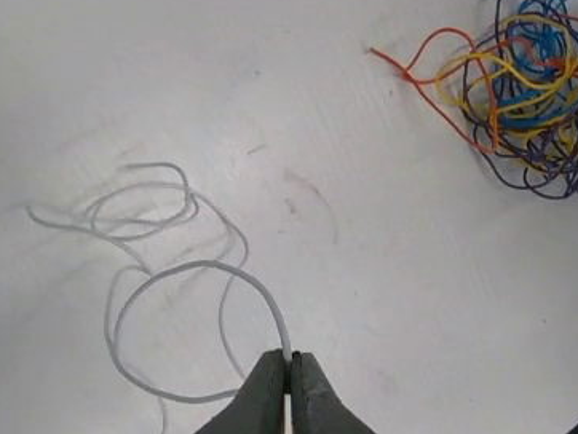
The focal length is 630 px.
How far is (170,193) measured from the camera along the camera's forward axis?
297mm

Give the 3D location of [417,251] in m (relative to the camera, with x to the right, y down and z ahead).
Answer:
(0.073, 0.020, 0.355)

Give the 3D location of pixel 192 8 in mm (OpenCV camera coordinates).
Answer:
(-44, -95, 300)

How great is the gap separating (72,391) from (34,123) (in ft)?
0.39

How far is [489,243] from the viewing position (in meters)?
0.38

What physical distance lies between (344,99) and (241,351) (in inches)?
5.52

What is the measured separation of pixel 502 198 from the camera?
378 millimetres

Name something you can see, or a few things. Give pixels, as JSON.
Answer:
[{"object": "single white cable", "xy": [158, 276]}]

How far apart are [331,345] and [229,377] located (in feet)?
0.20

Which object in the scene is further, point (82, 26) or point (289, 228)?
point (289, 228)

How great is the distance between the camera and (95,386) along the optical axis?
0.28m

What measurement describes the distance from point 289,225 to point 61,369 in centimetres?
13.0

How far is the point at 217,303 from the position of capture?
1.008 feet

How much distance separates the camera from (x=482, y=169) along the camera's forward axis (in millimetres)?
372

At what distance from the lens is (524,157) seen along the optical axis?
0.37m

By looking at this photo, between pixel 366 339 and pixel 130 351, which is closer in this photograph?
pixel 130 351

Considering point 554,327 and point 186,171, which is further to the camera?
point 554,327

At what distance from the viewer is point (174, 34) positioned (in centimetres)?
29.7
